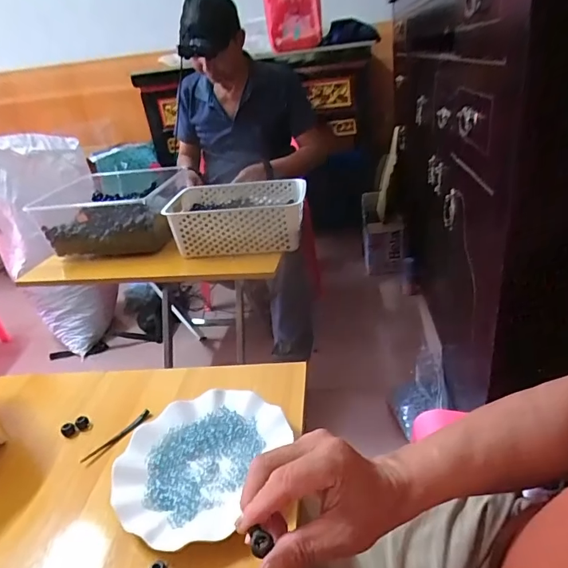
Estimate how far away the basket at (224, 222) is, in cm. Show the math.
Edges: (161, 213), (304, 204)
Actual span ≈ 34.1 cm
Apparent span = √((304 - 161)² + (213 - 204)²) = 143 px
Focal length ≈ 430 px
Depth = focal length × actual span / apparent span = 430 × 34.1 / 143 = 102.5 cm
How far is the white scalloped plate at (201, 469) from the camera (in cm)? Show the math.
Edges: (252, 391), (150, 548)
Actual span ≈ 20.1 cm
Apparent span = √((252 - 150)² + (548 - 391)²) = 187 px
Depth = focal length × actual span / apparent span = 430 × 20.1 / 187 = 46.2 cm
